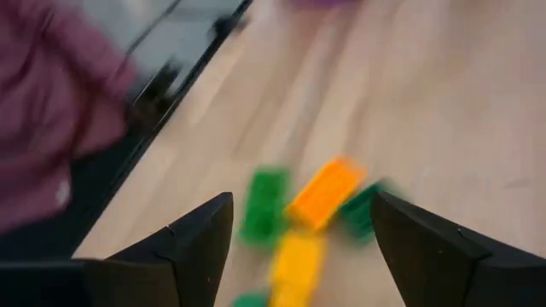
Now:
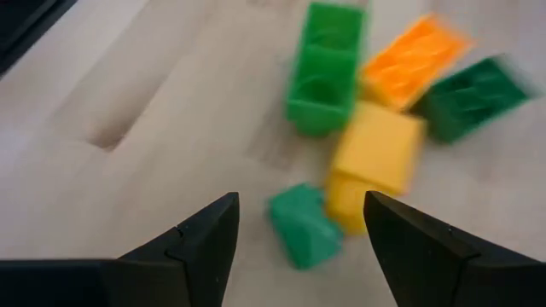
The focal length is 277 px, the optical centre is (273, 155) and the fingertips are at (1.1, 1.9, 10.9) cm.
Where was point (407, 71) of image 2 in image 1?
[318, 202]
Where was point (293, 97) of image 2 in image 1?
[245, 233]
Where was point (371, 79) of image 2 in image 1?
[296, 211]
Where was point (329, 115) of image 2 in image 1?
[266, 243]
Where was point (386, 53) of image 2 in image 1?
[305, 191]
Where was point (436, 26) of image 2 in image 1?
[339, 166]
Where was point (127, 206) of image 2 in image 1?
out of view
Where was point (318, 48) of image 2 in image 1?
[261, 197]
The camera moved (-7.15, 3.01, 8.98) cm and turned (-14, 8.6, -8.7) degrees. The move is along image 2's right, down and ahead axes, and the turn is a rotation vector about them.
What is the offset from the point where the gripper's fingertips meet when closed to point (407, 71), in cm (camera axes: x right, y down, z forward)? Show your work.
Match in image 1: (318, 202)
Lens distortion: small
With the camera's turn undone = (318, 202) rotated by (14, -8.6, 8.7) degrees = (273, 137)
Parallax in x = 273 - 407 = -134 px
Pixels from centre = 273 - 273 = 0 px
Depth = (focal length · move right - pixels from centre · move ahead) / parallax = (277 · (-7.15) - 0 · 8.98) / (-134) = (-1980.55 - 0) / (-134) = -1980.55 / (-134) = 14.8 cm
Right of the camera = (x - centre x) · depth / focal length = (407 - 273) · 14.8 / 277 = 7.2 cm
Down from the camera = (y - centre y) · depth / focal length = (71 - 155) · 14.8 / 277 = -4.5 cm
Offset = (right, down, depth) - fingertips = (7.2, -4.5, 14.8) - (1.1, 1.9, 10.9) = (6.1, -6.4, 3.9) cm
If I closed now, would that point be between the fingertips? no
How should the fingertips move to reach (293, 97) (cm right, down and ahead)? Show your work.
Match in image 1: (245, 233)
Lens distortion: small
With the camera's turn undone = (245, 233) rotated by (14, -8.6, 8.7) degrees = (197, 156)
Parallax in x = 197 - 293 = -96 px
Pixels from centre = 197 - 273 = -76 px
Depth = (focal length · move right - pixels from centre · move ahead) / parallax = (277 · (-7.15) - (-76) · 8.98) / (-96) = (-1980.55 - (-682.48)) / (-96) = -1298.07 / (-96) = 13.5 cm
Right of the camera = (x - centre x) · depth / focal length = (293 - 273) · 13.5 / 277 = 1.0 cm
Down from the camera = (y - centre y) · depth / focal length = (97 - 155) · 13.5 / 277 = -2.8 cm
Offset = (right, down, depth) - fingertips = (1.0, -2.8, 13.5) - (1.1, 1.9, 10.9) = (-0.1, -4.7, 2.6) cm
If I closed now, would that point be between the fingertips? no
